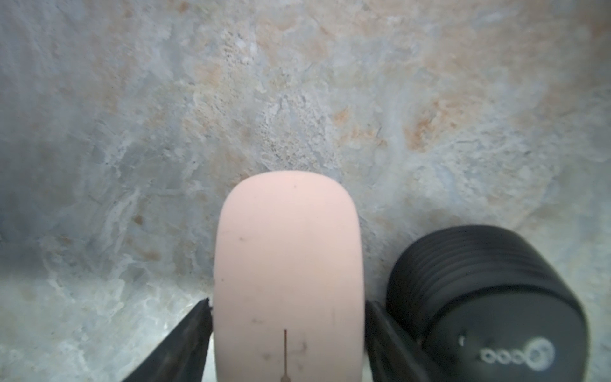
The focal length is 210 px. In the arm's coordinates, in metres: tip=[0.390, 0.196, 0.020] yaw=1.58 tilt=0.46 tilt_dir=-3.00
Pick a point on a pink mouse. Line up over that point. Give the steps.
Pink mouse: pixel (288, 265)
Where the gripper would land: (293, 313)
Error right in the image ≈ -0.001 m
Error up in the image ≈ 0.027 m
Image right, in the arm's axes = (cos(yaw), sin(yaw)) = (cos(1.58), sin(1.58)) = (-0.009, 1.000)
Image up, in the arm's axes = (-sin(yaw), cos(yaw)) = (-1.000, -0.009)
Move = error right × image right + error up × image up = -0.001 × (-0.009, 1.000) + 0.027 × (-1.000, -0.009) = (-0.027, -0.001) m
New position = tip + move = (0.390, 0.196) + (-0.027, -0.001) = (0.363, 0.195) m
Length of the move = √((-0.027)² + (-0.001)²) = 0.027 m
Lined up to begin with (within 0.02 m)? 0.027 ≥ 0.02, so no
